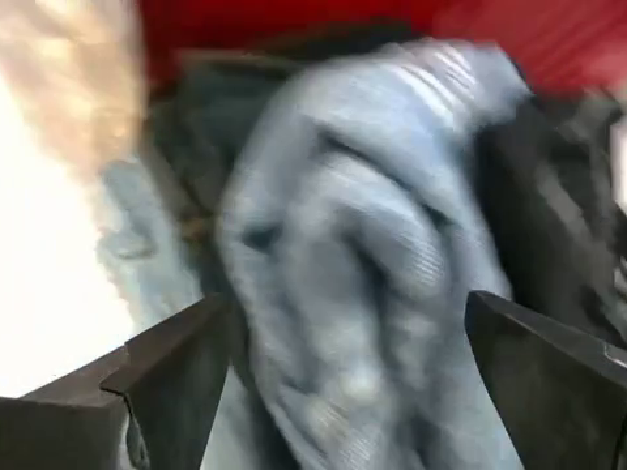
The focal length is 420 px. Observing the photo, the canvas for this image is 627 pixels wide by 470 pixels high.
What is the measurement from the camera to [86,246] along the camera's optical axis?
0.826 ft

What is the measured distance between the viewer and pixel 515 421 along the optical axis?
8.5 centimetres

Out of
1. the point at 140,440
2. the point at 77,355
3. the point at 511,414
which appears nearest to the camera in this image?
the point at 140,440

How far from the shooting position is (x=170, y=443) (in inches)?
2.78

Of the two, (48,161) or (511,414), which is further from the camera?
(48,161)

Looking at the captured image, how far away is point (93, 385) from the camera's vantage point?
2.37 inches

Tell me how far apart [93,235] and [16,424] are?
24.2cm

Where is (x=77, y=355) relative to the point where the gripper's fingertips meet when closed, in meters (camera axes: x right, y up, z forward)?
(-0.139, -0.046, 0.120)

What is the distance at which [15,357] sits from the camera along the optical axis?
219mm

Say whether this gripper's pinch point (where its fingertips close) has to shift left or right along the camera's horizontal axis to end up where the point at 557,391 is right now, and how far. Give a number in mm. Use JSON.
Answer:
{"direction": "right", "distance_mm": 33}

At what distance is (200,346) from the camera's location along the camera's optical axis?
8.3 cm

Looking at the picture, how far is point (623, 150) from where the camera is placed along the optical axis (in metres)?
0.553

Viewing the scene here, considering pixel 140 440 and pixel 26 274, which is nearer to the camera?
pixel 140 440

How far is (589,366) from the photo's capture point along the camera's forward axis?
0.216ft

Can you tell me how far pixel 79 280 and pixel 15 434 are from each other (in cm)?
23.3

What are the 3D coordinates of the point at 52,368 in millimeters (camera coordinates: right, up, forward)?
(-140, -72, 223)

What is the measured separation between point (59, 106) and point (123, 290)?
124mm

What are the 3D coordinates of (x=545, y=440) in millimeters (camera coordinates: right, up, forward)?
(42, -37, 76)

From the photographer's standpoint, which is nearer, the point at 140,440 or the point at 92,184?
the point at 140,440

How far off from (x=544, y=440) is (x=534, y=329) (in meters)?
0.020

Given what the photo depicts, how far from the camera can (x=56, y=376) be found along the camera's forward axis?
0.221 meters

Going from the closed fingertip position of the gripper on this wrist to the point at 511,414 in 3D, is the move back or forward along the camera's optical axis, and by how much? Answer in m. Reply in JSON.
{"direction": "back", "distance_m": 0.023}

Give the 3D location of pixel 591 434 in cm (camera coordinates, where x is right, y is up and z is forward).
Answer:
(4.3, -3.1, 6.5)

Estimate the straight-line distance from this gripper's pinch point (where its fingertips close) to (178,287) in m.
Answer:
0.178

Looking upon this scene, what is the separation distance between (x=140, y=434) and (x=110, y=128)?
257mm

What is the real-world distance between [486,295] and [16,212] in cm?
25.9

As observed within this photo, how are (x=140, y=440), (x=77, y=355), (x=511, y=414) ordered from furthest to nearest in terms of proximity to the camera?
(x=77, y=355), (x=511, y=414), (x=140, y=440)
